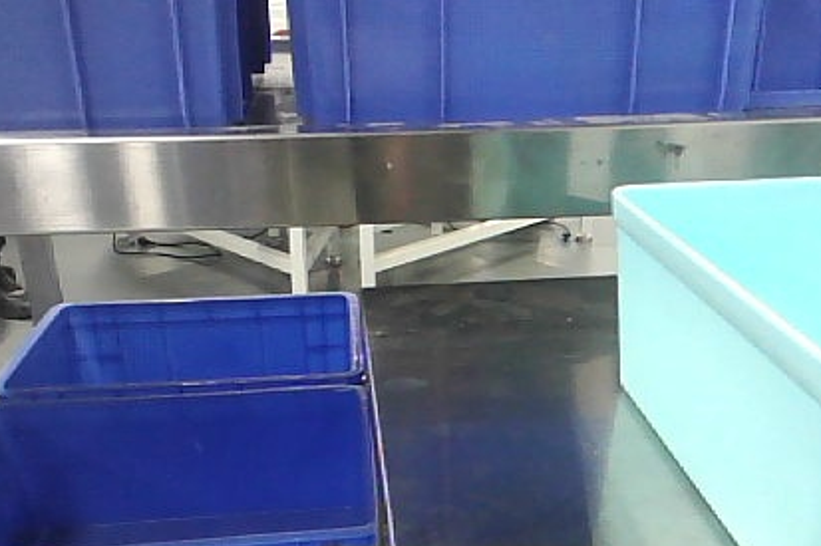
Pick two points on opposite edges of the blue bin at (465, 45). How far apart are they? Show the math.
True span: about 31.9 cm
Edge pixels: (293, 45), (754, 45)
Apparent span = 754 - 293 = 461 px
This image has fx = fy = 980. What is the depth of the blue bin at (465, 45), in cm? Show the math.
Distance = focal length * true span / apparent span = 980 * 31.9 / 461 = 67.8 cm
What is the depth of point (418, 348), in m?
0.557
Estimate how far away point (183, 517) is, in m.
1.034
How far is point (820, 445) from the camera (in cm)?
29.1
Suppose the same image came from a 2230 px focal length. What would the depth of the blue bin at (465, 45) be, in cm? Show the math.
Distance = focal length * true span / apparent span = 2230 * 31.9 / 461 = 154.3 cm
